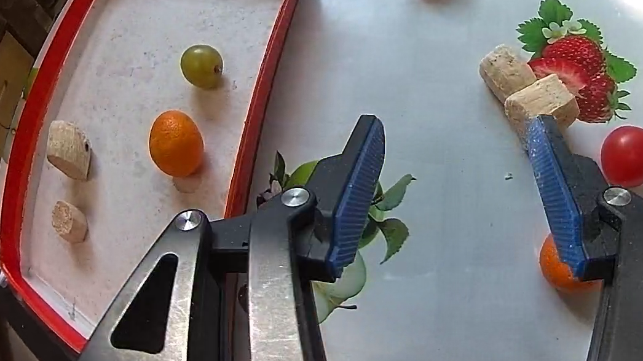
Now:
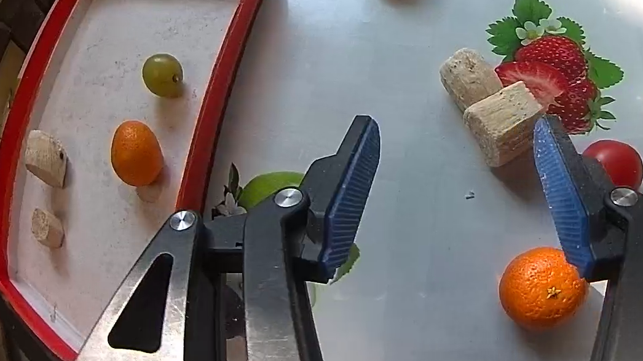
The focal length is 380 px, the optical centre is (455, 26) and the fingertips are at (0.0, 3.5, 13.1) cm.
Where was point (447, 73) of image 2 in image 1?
[488, 66]
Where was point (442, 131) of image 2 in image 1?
[481, 119]
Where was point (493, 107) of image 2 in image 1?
[532, 95]
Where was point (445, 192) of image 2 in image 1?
[486, 174]
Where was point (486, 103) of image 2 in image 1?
[525, 92]
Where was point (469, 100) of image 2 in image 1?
[509, 90]
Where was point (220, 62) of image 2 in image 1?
[268, 55]
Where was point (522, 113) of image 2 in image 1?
[557, 101]
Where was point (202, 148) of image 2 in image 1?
[251, 138]
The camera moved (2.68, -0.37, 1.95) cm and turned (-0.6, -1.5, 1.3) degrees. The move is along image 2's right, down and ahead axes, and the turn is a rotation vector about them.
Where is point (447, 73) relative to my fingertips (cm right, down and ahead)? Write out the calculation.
In image 1: (488, 66)
Lens distortion: small
With the camera's turn undone = (488, 66) rotated by (0.6, 1.5, -1.3) degrees = (499, 61)
Parallax in x = 499 - 447 = 52 px
Pixels from centre = 499 - 455 = 44 px
Depth = (focal length * move right - pixels from centre * move ahead) / parallax = (380 * 2.68 - 44 * 1.95) / 52 = (1018.4 - 85.8) / 52 = 932.6 / 52 = 17.9 cm
Right of the camera = (x - centre x) * depth / focal length = (447 - 455) * 17.9 / 380 = -0.4 cm
Down from the camera = (y - centre y) * depth / focal length = (73 - 26) * 17.9 / 380 = 2.2 cm
From the fingertips = (right, down, depth) - fingertips = (-0.4, 2.2, 17.9) - (0.0, 3.5, 13.1) = (-0.4, -1.3, 4.8) cm
If I closed now, would that point be between the fingertips? no
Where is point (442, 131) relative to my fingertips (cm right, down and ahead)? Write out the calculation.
In image 1: (481, 119)
Lens distortion: small
With the camera's turn undone = (481, 119) rotated by (0.6, 1.5, -1.3) degrees = (493, 114)
Parallax in x = 493 - 442 = 51 px
Pixels from centre = 493 - 455 = 38 px
Depth = (focal length * move right - pixels from centre * move ahead) / parallax = (380 * 2.68 - 38 * 1.95) / 51 = (1018.4 - 74.1) / 51 = 944.3 / 51 = 18.5 cm
Right of the camera = (x - centre x) * depth / focal length = (442 - 455) * 18.5 / 380 = -0.6 cm
Down from the camera = (y - centre y) * depth / focal length = (131 - 26) * 18.5 / 380 = 5.1 cm
From the fingertips = (right, down, depth) - fingertips = (-0.6, 5.1, 18.5) - (0.0, 3.5, 13.1) = (-0.6, 1.6, 5.4) cm
If I closed now, would that point be between the fingertips? no
